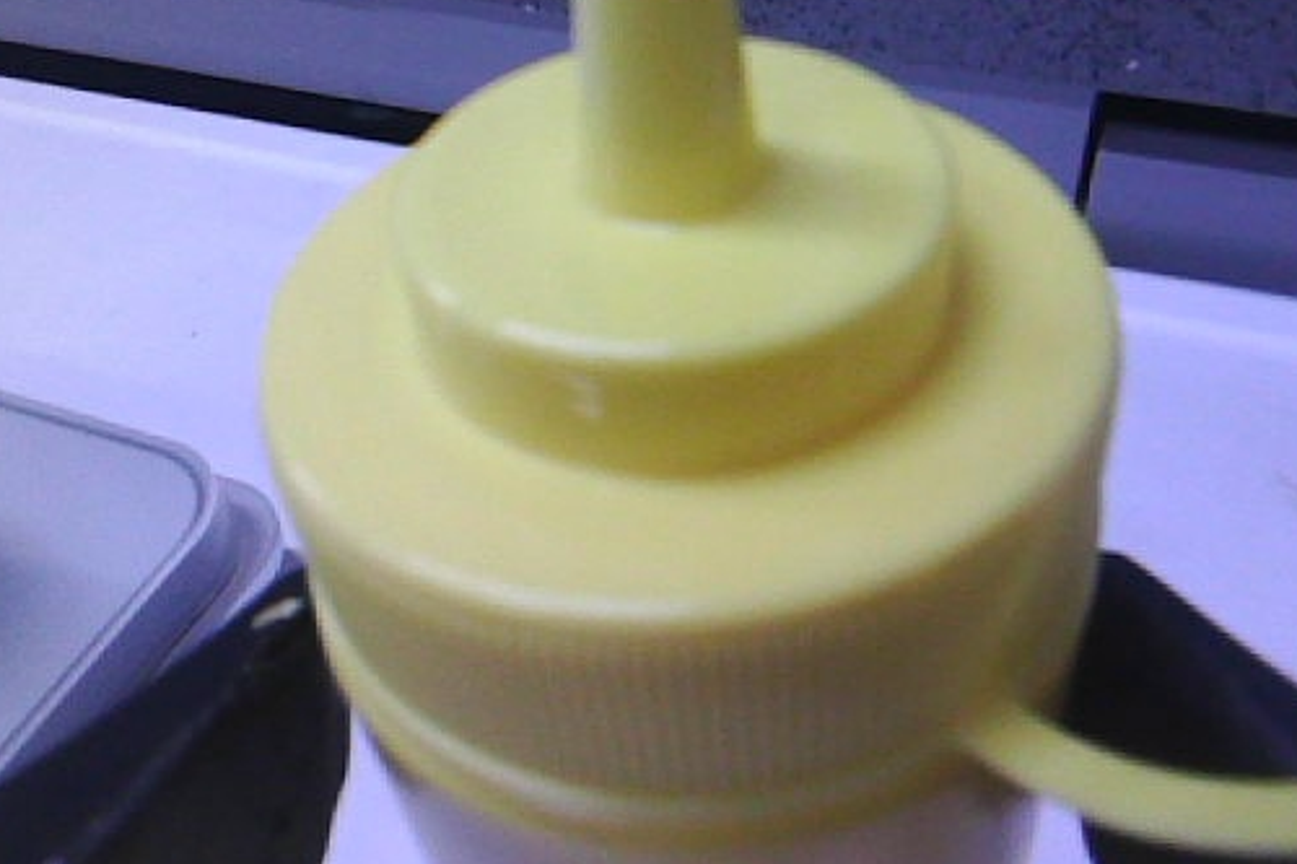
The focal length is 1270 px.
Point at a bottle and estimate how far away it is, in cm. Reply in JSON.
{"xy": [691, 387], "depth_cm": 6.9}
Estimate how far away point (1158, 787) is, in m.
0.080
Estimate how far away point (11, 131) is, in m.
0.442
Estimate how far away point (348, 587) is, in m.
0.072
